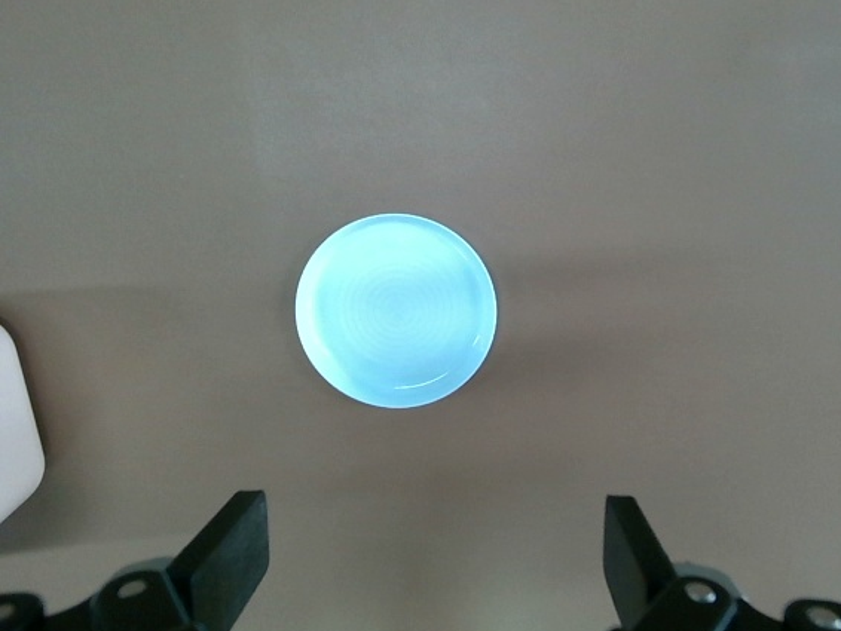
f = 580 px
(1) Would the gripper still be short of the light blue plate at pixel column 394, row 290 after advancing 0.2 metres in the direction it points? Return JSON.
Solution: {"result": true}
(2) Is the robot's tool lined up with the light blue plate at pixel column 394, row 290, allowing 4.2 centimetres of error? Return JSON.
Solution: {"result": false}
